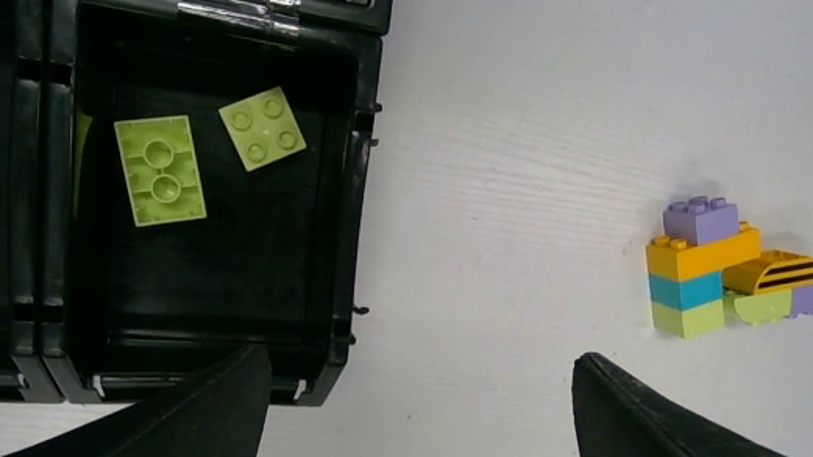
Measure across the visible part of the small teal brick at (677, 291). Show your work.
Physical size ≈ 4.2 cm
Edges: (651, 293), (721, 289)
Size in pixels = √((721 - 651)² + (293 - 289)²) = 70 px
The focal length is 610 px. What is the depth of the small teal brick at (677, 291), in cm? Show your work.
Distance from the camera = focal length × physical size / size in pixels = 610 × 4.2 / 70 = 36.6 cm
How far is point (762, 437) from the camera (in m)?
0.464
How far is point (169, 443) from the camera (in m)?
0.095
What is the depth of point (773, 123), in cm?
40.6
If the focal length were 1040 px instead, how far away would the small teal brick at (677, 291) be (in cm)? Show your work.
Distance from the camera = focal length × physical size / size in pixels = 1040 × 4.2 / 70 = 62.4 cm
